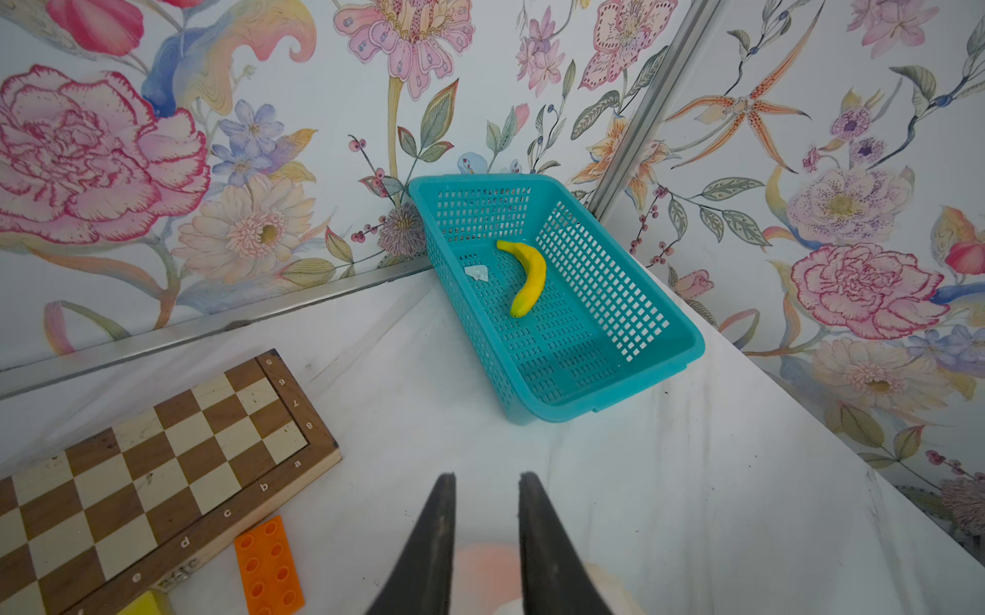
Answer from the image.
(1) To be placed on the orange block @ (x=272, y=588), does the basket @ (x=603, y=338) have to go down or up in the frame?
a) up b) down
Solution: b)
(2) If the gripper wants to steer clear of the orange block @ (x=272, y=588), which way should it move laterally?
a) right b) left
Solution: a)
(3) To steer the gripper away from the chessboard @ (x=124, y=511), which vertical direction in the image is correct?
a) up b) down
Solution: a)
(4) Horizontal direction for moving the chessboard @ (x=124, y=511) to the basket @ (x=603, y=338)? (left/right)
a) left b) right
Solution: b)
(5) Does the gripper undershoot the basket @ (x=603, y=338) with its fingertips when it advances 18 cm in its pointing direction?
a) No b) Yes
Solution: b)
(6) Would you say the basket @ (x=603, y=338) is closer to the viewer than the orange block @ (x=272, y=588), or farther from the viewer?
a) closer b) farther
Solution: b)
(7) Would moving the gripper ahead by 8 cm carry its fingertips past the chessboard @ (x=124, y=511)?
a) Yes b) No
Solution: b)
